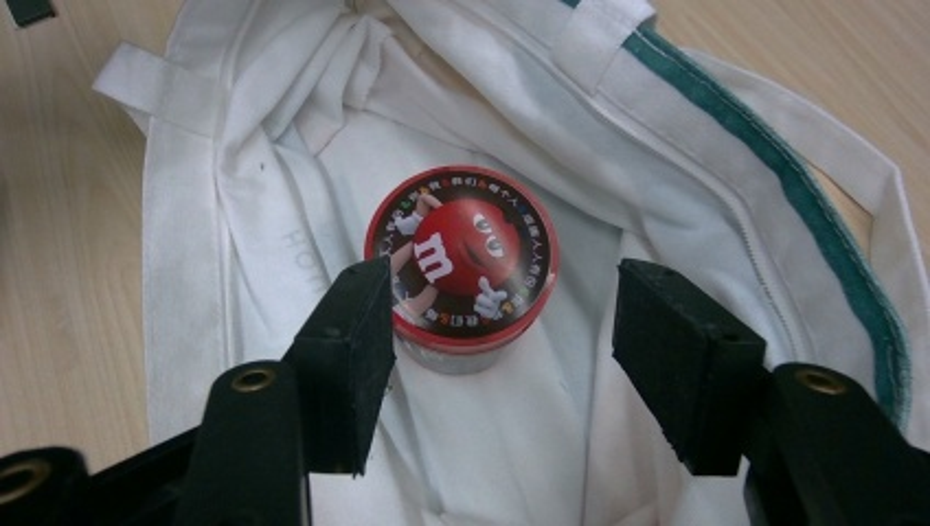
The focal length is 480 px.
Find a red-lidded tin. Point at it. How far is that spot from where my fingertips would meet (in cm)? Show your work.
Where the fingertips would meet: pixel (501, 290), depth: about 11.2 cm
Red-lidded tin: pixel (459, 226), depth: about 15.8 cm
Forward = object depth - fingertip depth = 15.8 - 11.2 = 4.6 cm
Right of the fingertips: about -1.0 cm
Down from the fingertips: about -1.8 cm
Distance = sqrt(forward^2 + right^2 + down^2) = sqrt(4.6^2 + (-1.0)^2 + (-1.8)^2) = 5.0 cm
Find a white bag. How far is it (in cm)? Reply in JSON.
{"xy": [308, 99], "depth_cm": 24.5}
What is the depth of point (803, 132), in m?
0.271
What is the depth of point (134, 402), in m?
0.206
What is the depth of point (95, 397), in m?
0.206
